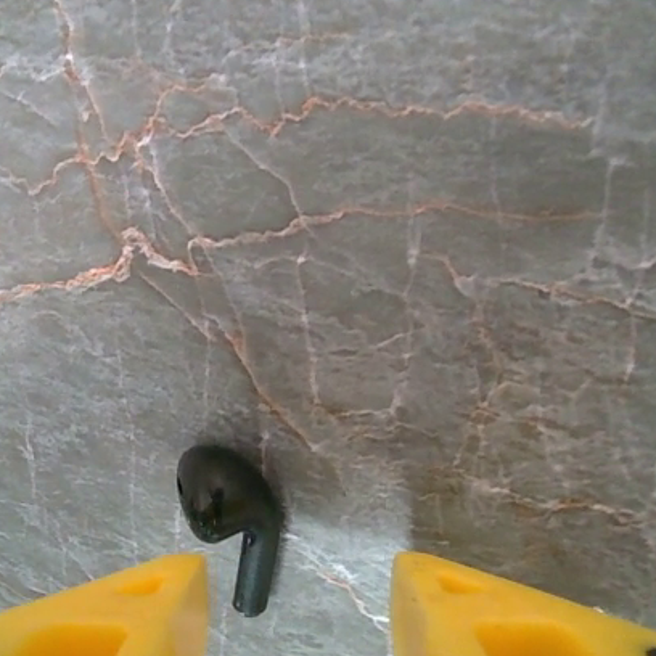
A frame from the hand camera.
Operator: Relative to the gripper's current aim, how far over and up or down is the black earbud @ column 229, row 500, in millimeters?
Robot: Left: 11 millimetres and up: 6 millimetres
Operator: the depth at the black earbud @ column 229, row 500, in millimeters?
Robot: Approximately 100 millimetres
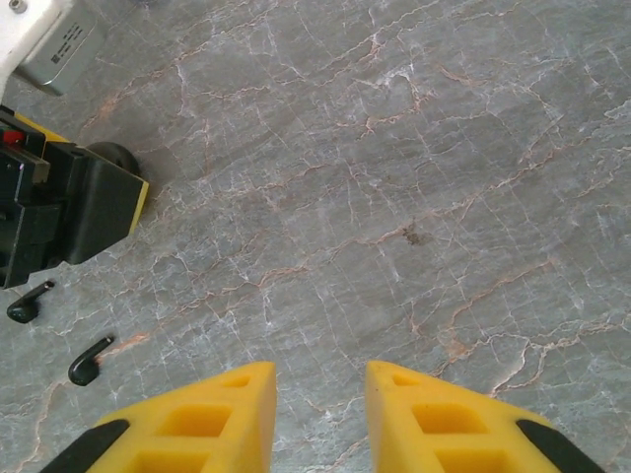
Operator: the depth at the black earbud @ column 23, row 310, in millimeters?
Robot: Approximately 255 millimetres
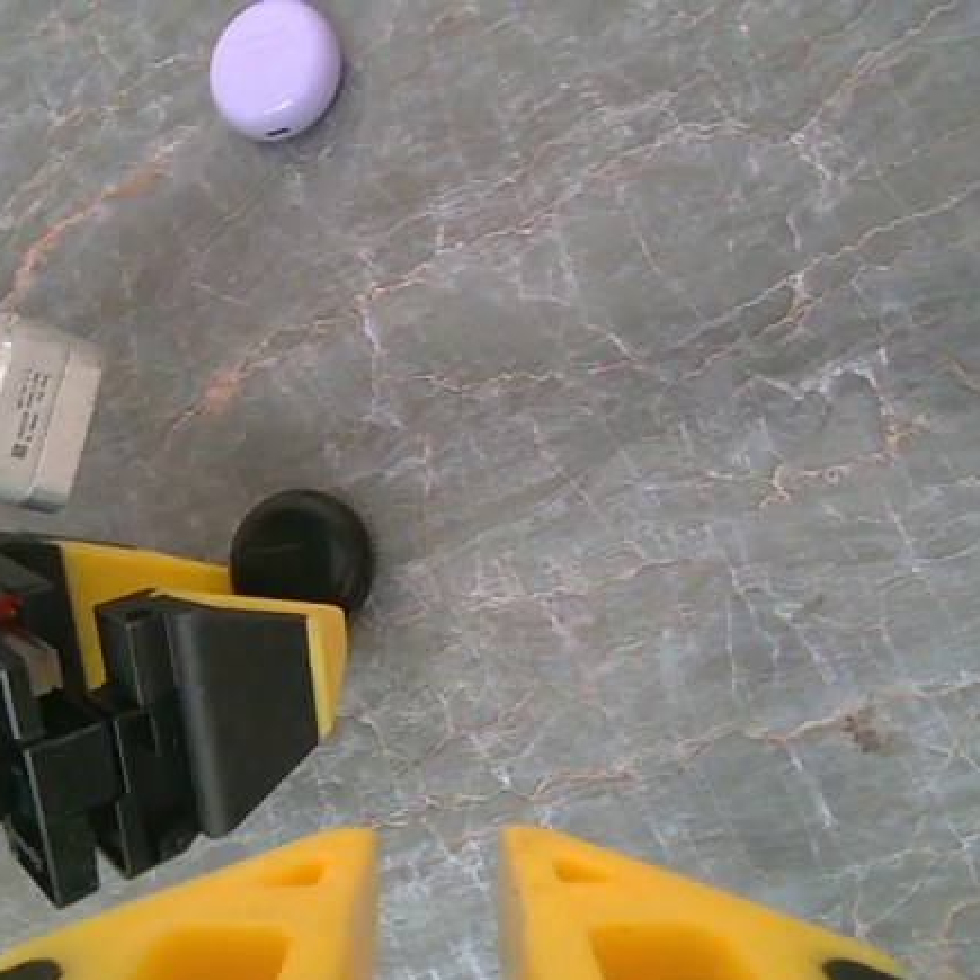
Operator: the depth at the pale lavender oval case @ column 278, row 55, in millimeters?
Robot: Approximately 306 millimetres
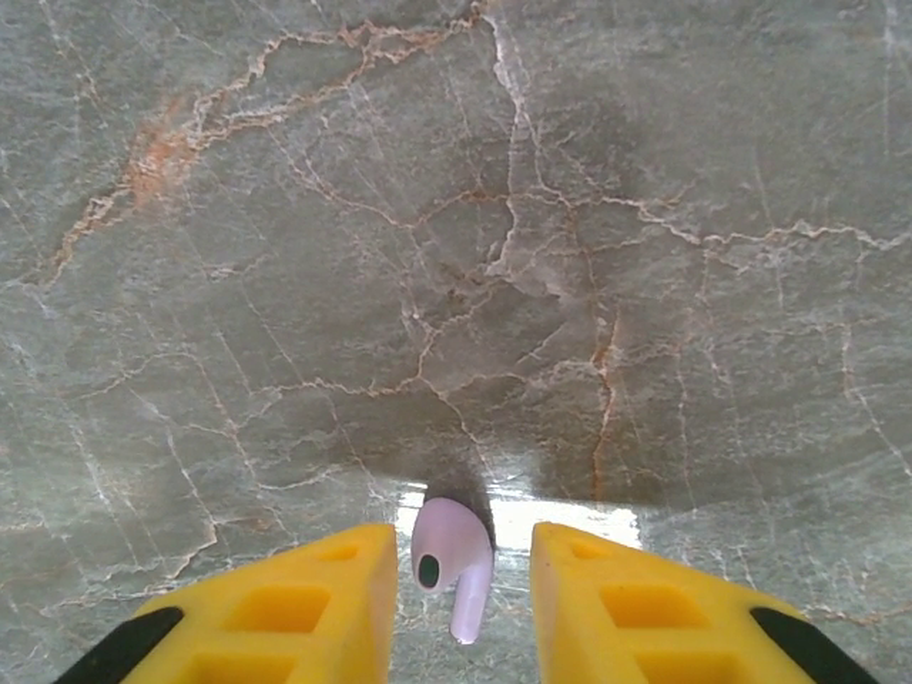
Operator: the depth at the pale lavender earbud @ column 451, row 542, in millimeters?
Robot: Approximately 96 millimetres
